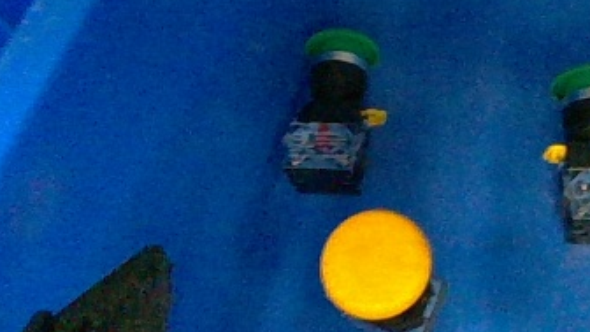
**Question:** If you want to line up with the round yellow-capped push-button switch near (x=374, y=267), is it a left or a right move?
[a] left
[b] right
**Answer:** a

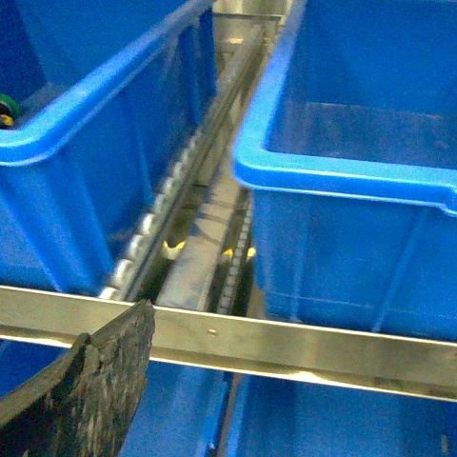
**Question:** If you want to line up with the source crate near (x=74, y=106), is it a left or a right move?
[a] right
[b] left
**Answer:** b

